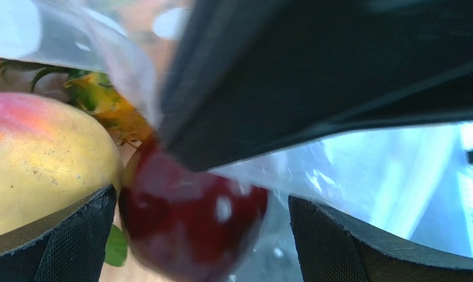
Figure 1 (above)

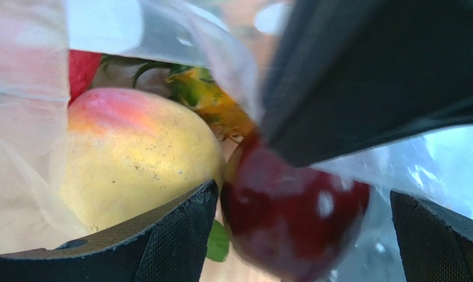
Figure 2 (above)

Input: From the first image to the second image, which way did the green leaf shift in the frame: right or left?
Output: Right.
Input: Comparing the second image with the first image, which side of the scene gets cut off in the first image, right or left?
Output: Left.
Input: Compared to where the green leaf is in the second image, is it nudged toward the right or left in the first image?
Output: Left.
